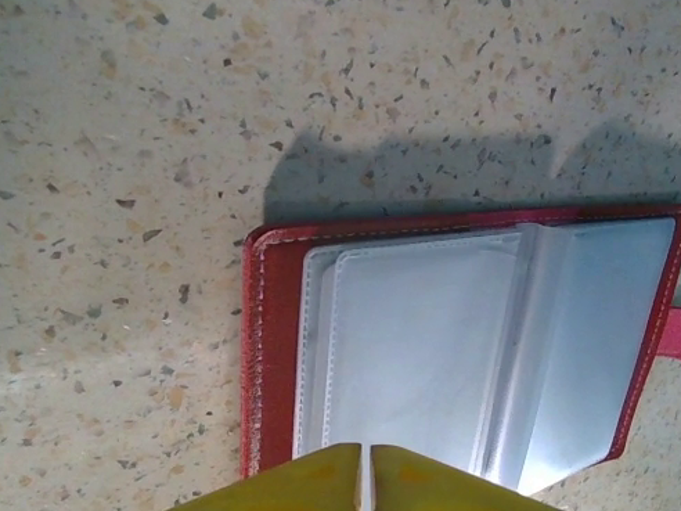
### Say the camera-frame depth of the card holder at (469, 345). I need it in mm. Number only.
143

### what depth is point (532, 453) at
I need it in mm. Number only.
172

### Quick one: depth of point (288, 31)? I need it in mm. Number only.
104

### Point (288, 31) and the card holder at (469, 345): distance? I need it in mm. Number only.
89

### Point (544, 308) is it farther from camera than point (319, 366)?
yep

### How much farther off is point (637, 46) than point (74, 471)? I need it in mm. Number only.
34

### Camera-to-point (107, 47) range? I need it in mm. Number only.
92

